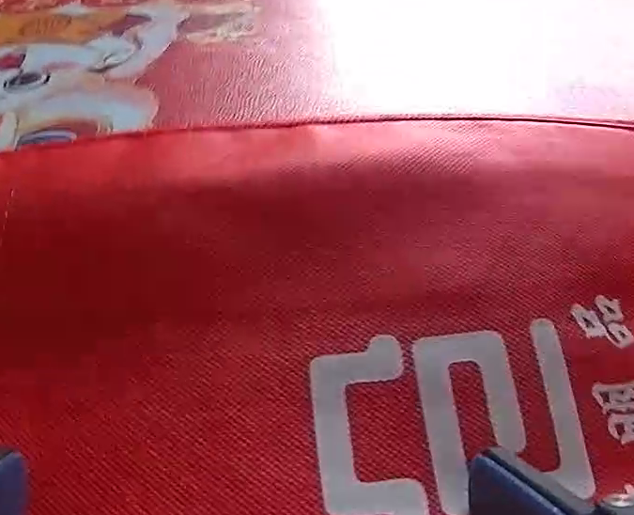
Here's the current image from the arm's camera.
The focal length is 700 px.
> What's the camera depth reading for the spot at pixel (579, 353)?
~0.177 metres
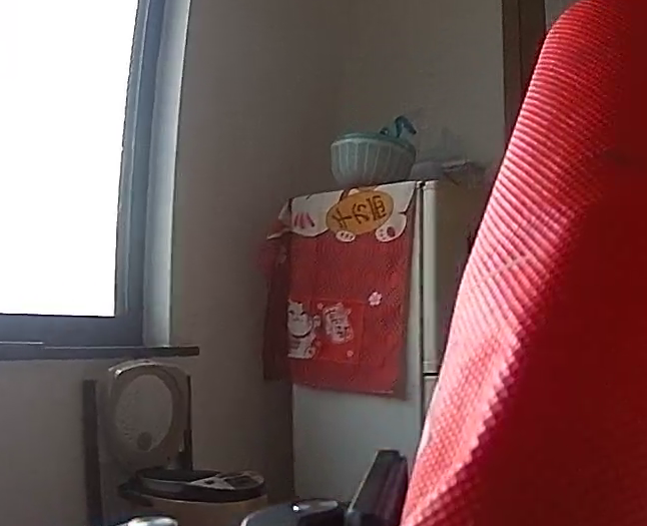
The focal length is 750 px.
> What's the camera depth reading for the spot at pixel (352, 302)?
~2.048 metres
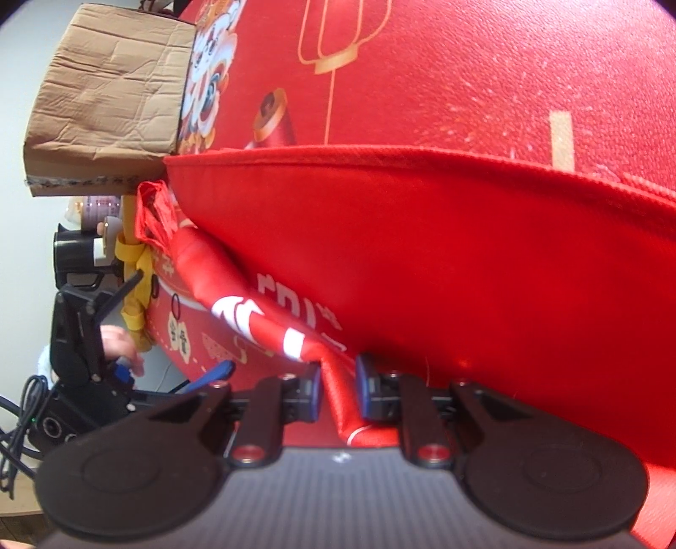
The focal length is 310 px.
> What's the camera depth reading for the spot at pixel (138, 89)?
~0.323 metres
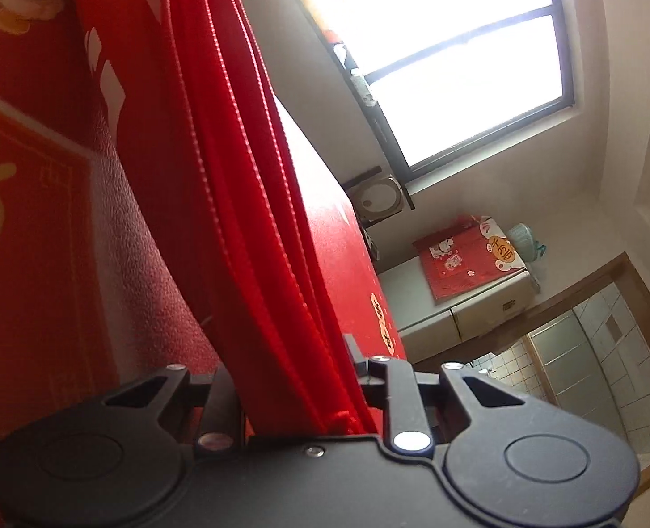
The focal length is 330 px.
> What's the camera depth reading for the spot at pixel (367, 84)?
~1.376 metres
